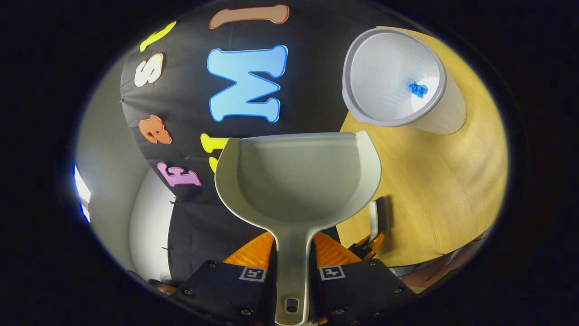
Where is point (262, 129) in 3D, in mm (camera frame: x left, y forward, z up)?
(116, 573, 175)

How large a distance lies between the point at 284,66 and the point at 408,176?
1.929 feet

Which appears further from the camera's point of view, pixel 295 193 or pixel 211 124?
pixel 211 124

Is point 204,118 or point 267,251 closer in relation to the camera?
point 267,251

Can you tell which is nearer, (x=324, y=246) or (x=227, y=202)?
(x=324, y=246)

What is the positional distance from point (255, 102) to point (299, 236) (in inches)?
20.71

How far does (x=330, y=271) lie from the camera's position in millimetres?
63

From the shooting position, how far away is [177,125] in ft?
1.586

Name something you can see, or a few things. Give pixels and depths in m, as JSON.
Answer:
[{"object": "broom", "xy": [373, 226], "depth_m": 0.368}, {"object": "grey-white dustpan", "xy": [296, 176], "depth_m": 0.177}, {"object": "bin", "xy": [393, 77], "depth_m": 0.258}]

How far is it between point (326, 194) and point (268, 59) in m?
0.514

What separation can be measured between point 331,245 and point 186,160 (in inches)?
31.27

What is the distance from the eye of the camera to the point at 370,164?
6.06 inches

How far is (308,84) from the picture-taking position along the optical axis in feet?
1.494

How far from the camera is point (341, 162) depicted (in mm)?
176

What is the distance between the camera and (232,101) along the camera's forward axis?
0.463 metres

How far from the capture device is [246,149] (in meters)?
0.198

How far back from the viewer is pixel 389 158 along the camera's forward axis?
44.0 centimetres

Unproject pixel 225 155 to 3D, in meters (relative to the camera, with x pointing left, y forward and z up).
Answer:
(0.088, 0.180, 0.017)
